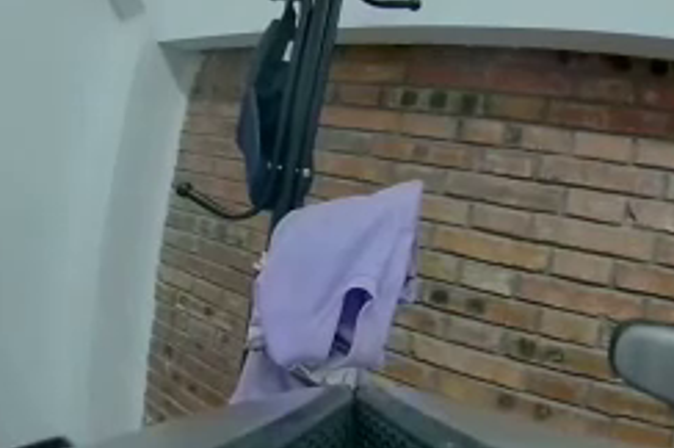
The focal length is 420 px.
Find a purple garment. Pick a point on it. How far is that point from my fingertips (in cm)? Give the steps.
Where the fingertips would meet: pixel (368, 379), depth ≈ 11.0 cm
Purple garment: pixel (338, 269), depth ≈ 35.3 cm
Ahead = object depth − fingertip depth = 35.3 − 11.0 = 24.3 cm
Right of the fingertips ≈ -0.9 cm
Down from the fingertips ≈ 1.7 cm
Total distance = √(ahead² + right² + down²) = √(24.3² + (-0.9)² + 1.7²) = 24.4 cm
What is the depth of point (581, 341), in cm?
69.4
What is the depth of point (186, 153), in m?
1.24
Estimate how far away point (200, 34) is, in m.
1.04
